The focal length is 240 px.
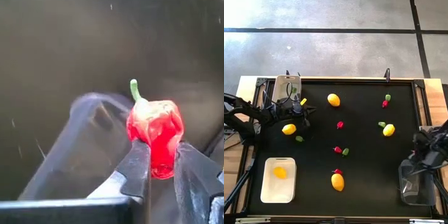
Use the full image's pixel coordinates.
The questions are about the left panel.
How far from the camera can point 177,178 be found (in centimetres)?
9.3

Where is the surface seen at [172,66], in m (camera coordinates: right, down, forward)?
(0.065, -0.049, 0.248)

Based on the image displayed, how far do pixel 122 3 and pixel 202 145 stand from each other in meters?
0.176

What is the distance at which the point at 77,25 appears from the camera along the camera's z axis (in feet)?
0.842

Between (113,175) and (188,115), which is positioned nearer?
(113,175)

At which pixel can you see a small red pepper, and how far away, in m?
(156, 126), 0.105 m

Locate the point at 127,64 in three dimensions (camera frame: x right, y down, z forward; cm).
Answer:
(1.7, -5.1, 25.6)

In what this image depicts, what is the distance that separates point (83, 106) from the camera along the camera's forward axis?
0.900 ft

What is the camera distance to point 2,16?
27.0 centimetres

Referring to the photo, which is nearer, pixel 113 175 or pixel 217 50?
pixel 113 175

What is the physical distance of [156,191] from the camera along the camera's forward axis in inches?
10.37

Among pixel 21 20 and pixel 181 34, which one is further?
pixel 21 20

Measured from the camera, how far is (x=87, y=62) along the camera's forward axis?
26.4 cm

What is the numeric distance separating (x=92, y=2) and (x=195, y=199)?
229 mm

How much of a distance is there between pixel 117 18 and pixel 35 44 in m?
0.094

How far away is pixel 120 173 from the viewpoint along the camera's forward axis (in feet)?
0.237

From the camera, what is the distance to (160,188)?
0.261m

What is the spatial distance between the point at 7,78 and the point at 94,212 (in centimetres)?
28.0
